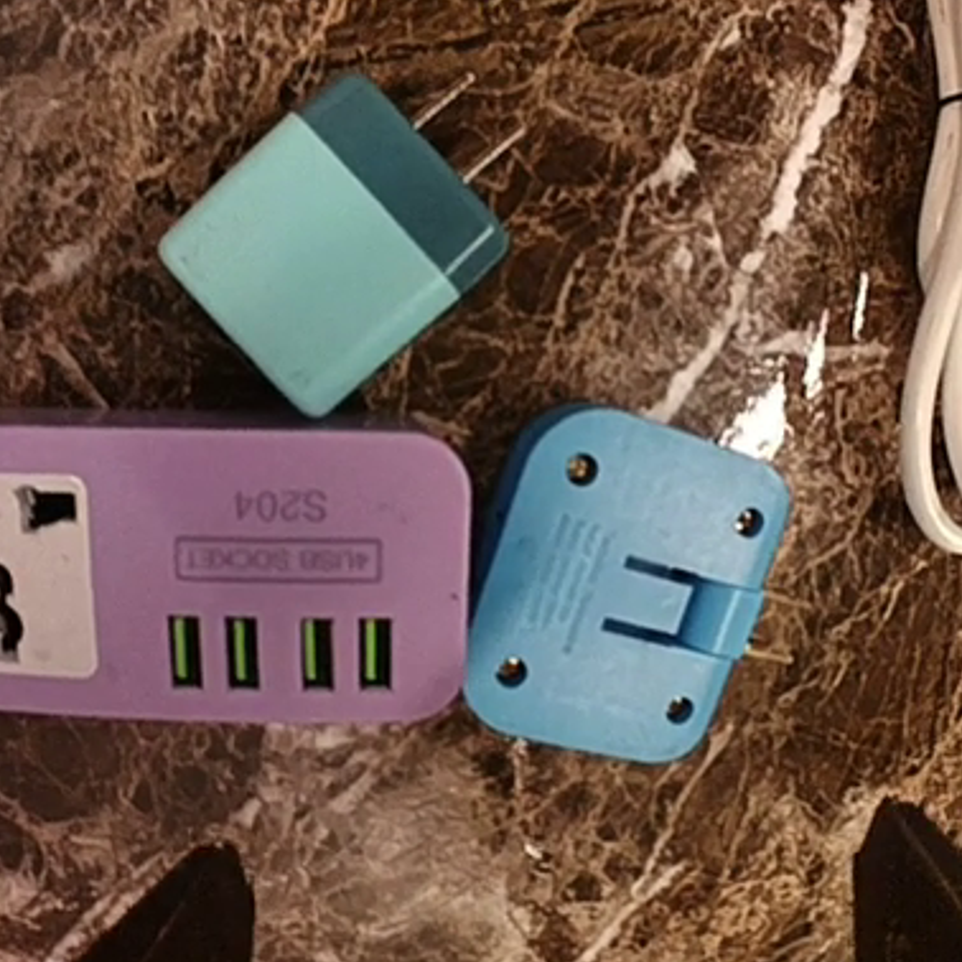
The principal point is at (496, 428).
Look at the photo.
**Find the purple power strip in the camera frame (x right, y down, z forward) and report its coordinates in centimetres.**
(-6.1, 2.2, 12.7)

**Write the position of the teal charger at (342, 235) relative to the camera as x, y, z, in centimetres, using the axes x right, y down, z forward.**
(-2.4, -3.0, 13.3)

